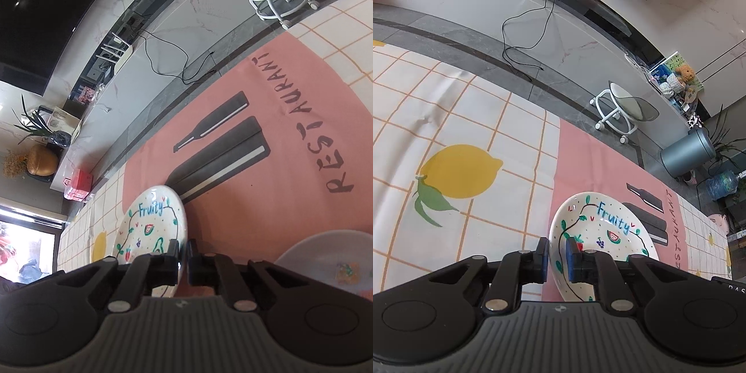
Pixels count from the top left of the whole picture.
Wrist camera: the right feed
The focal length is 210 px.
Looking at this photo, is point <681, 153> farther from the camera than the desk located at <587, 160>?

Yes.

Please compute the straight-line distance between the desk located at <587, 160> and point <681, 153>. (in m) Number only.

1.361

How far does the camera sit from point <582, 54> (m)? Number only.

0.993

How much distance separates the camera from point <422, 269> (m)? Number only.

0.110

